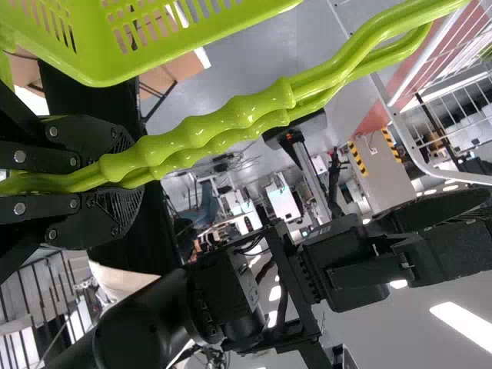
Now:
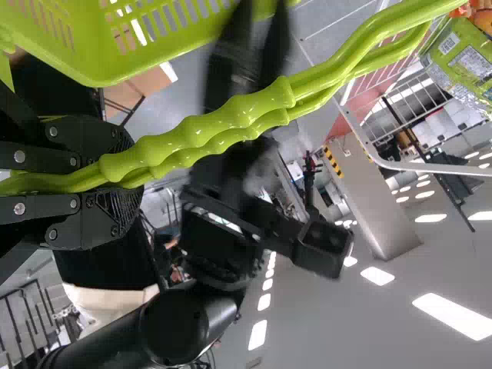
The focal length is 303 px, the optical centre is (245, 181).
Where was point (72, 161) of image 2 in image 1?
on the gripper
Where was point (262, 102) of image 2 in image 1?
moved
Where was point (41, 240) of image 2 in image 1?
on the gripper
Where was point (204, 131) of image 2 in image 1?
moved
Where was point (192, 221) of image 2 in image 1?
moved
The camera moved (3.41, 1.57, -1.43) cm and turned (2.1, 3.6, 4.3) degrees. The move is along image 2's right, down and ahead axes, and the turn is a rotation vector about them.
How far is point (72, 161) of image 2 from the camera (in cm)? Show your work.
Match in image 1: it moves with the camera, so can't triangulate
Estimated depth ≈ 15.5 cm
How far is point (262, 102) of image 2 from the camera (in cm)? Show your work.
Match in image 1: it moved, so can't triangulate
Estimated depth ≈ 13.7 cm
